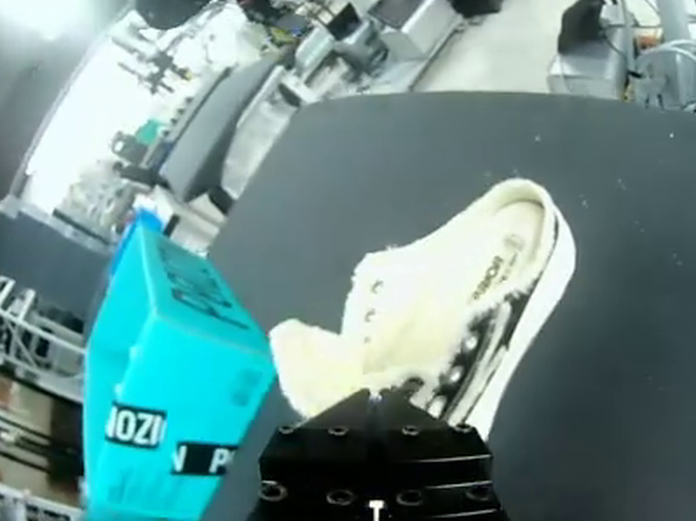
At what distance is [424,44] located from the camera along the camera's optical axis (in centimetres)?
173.1

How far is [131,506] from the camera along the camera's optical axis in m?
0.32

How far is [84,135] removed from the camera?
3.65 meters

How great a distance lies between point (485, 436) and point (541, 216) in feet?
0.50

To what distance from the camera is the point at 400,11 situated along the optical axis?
1.64 m

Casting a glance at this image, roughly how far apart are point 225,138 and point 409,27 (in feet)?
3.85

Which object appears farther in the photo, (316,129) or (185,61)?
(185,61)

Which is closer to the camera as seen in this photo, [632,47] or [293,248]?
[293,248]

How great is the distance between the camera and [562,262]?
0.729ft

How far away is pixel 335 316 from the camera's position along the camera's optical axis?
372mm

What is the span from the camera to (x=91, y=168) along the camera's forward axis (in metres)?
3.89

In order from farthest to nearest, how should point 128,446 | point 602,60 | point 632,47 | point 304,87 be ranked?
point 304,87
point 602,60
point 632,47
point 128,446

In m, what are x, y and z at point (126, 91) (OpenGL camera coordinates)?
(-2.884, 2.155, -3.755)

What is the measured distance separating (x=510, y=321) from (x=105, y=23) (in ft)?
17.24

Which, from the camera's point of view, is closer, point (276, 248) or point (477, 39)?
point (276, 248)

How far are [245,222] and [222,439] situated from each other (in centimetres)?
38.5

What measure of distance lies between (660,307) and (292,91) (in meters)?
1.38

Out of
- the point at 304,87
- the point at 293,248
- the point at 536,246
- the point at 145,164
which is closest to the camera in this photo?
the point at 536,246

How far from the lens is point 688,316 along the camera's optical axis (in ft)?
0.50

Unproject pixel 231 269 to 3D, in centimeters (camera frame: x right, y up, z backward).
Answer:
(-19.4, -1.4, -59.2)

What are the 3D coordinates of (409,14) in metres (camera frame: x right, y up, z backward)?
(0.307, 1.336, -1.659)

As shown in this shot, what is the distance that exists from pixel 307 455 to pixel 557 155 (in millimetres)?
301

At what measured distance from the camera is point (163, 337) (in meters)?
0.30
